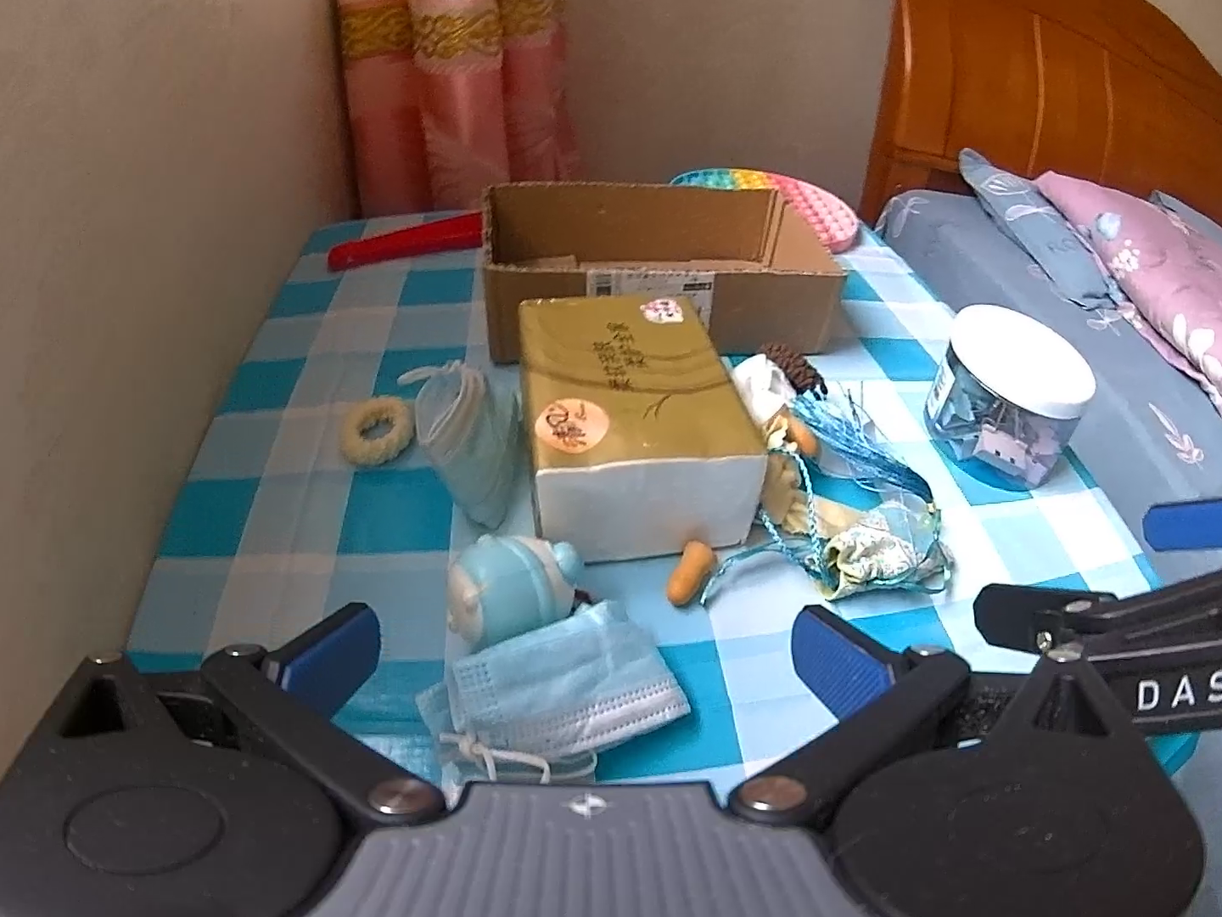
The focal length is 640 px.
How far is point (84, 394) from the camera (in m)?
0.22
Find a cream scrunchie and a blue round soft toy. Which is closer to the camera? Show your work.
Cream scrunchie: pixel (361, 451), depth ~ 31.8 cm
Blue round soft toy: pixel (507, 585), depth ~ 22.2 cm
Compare the depths: 22.2 < 31.8
Closer to the camera: blue round soft toy
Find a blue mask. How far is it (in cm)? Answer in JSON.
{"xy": [582, 684], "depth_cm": 20.7}
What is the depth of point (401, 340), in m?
0.41
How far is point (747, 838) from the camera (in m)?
0.05
